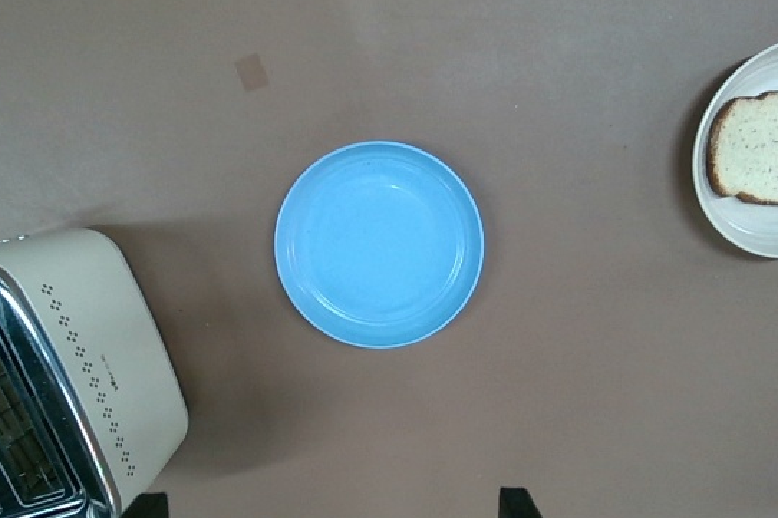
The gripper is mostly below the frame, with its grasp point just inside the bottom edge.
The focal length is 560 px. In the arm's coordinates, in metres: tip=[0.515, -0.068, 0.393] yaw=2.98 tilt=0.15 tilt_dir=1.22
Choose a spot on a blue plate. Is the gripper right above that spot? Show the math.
Blue plate: pixel (379, 231)
Going straight down, the gripper lands at: (374, 259)
Gap right in the image ≈ 0.006 m
Gap up in the image ≈ 0.027 m
Image right, in the arm's axes = (cos(yaw), sin(yaw)) = (cos(2.98), sin(2.98)) = (-0.987, 0.161)
Image up, in the arm's axes = (-sin(yaw), cos(yaw)) = (-0.161, -0.987)
Move = gap right × image right + gap up × image up = 0.006 × (-0.987, 0.161) + 0.027 × (-0.161, -0.987) = (-0.010, -0.026) m
New position = tip + move = (0.515, -0.068) + (-0.010, -0.026) = (0.505, -0.094) m
Distance to move = √((-0.010)² + (-0.026)²) = 0.028 m
Lined up (within 0.02 m)? 0.028 ≥ 0.02, so no
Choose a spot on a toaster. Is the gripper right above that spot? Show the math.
Toaster: pixel (35, 332)
Going straight down, the gripper lands at: (374, 259)
Gap right in the image ≈ -0.236 m
Gap up in the image ≈ -0.015 m
Image right, in the arm's axes = (cos(yaw), sin(yaw)) = (cos(2.98), sin(2.98)) = (-0.987, 0.161)
Image up, in the arm's axes = (-sin(yaw), cos(yaw)) = (-0.161, -0.987)
Move = gap right × image right + gap up × image up = -0.236 × (-0.987, 0.161) + (-0.015) × (-0.161, -0.987) = (0.235, -0.023) m
New position = tip + move = (0.515, -0.068) + (0.235, -0.023) = (0.750, -0.091) m
Distance to move = √(0.235² + (-0.023)²) = 0.236 m
Lined up (within 0.02 m)? 0.236 ≥ 0.02, so no
